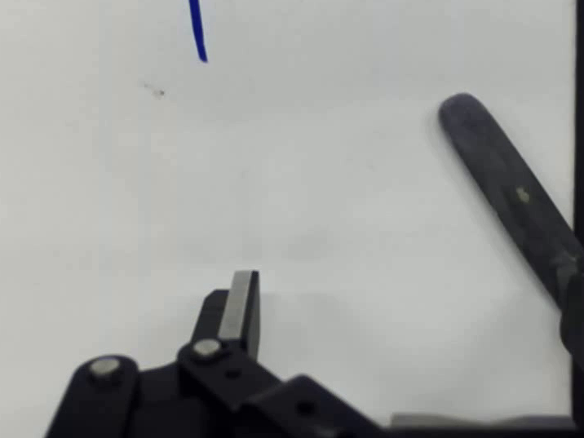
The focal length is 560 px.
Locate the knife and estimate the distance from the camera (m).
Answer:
(514, 193), 0.156 m

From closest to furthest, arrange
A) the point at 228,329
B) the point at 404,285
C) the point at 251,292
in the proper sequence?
the point at 228,329 < the point at 251,292 < the point at 404,285

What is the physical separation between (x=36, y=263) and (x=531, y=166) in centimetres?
15.3

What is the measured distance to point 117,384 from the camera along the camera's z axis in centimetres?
10.4

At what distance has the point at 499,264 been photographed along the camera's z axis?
0.536 feet

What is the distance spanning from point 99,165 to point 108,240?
23 millimetres

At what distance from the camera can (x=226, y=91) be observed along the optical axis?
16.2cm

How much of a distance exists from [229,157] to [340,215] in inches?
1.46

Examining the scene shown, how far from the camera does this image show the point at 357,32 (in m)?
0.156

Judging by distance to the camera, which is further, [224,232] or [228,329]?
[224,232]

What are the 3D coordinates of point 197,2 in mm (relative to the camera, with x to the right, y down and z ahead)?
(-27, -61, 159)

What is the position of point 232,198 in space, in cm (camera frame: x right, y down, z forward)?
(-1.8, -0.6, 16.7)

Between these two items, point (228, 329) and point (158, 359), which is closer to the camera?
point (228, 329)

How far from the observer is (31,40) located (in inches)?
6.50

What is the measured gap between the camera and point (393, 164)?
0.529 feet

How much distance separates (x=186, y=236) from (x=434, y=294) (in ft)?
0.253

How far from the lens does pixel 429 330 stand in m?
0.169

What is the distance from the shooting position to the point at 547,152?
0.514ft
